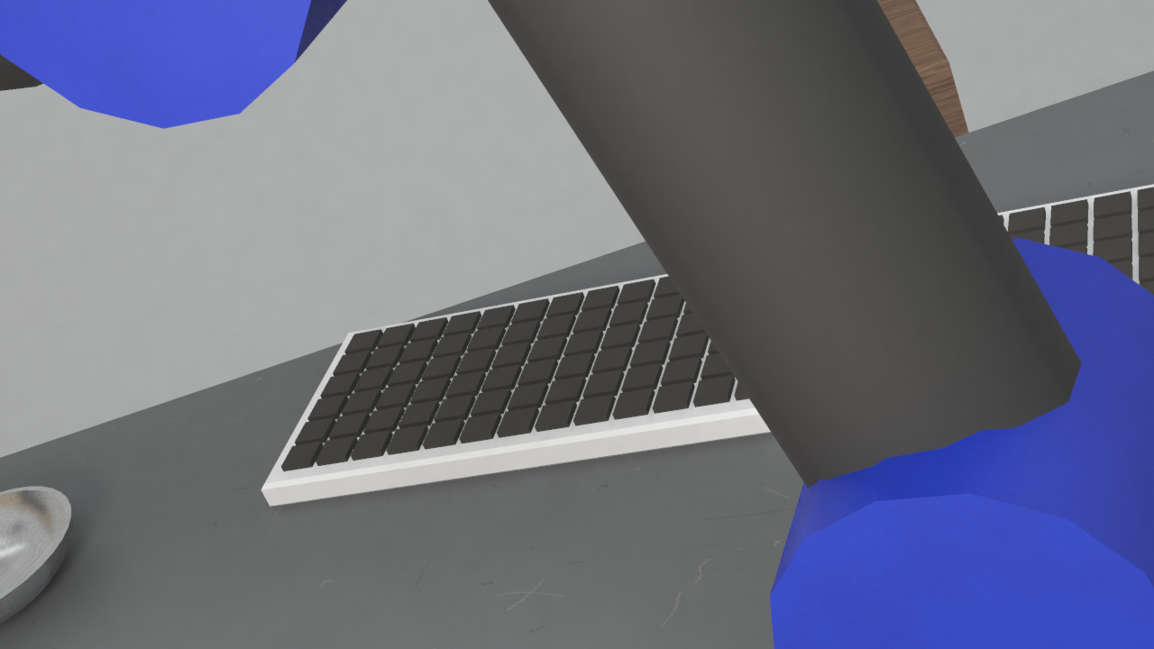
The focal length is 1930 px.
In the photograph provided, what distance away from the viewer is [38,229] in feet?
11.64

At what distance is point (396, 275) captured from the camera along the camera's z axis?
9.403 feet

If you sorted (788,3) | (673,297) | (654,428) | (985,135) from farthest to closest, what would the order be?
(985,135), (673,297), (654,428), (788,3)

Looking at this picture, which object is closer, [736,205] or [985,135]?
[736,205]

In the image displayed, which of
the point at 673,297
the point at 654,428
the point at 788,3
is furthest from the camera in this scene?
the point at 673,297

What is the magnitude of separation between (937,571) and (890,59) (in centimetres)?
10.3

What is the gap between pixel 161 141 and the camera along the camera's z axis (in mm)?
3709

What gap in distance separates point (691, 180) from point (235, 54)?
95mm

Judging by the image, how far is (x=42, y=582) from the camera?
0.91m

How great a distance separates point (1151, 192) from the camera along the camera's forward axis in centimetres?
85.0

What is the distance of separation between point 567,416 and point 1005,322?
0.48 m

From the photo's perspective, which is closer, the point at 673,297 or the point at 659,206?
the point at 659,206

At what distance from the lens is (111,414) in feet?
9.22

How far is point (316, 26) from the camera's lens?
0.39 meters

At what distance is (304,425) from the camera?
3.087ft

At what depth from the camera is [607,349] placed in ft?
2.97

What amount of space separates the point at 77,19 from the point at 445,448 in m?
0.51

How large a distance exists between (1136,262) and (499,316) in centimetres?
31.5

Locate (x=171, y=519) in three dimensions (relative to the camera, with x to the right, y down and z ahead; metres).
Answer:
(-0.199, 0.096, 0.945)

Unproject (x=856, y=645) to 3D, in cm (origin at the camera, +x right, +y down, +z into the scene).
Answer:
(5.9, 6.8, 40.7)

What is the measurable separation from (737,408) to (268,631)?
22.5 centimetres

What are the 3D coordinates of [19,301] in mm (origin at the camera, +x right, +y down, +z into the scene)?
(-952, -39, 3290)
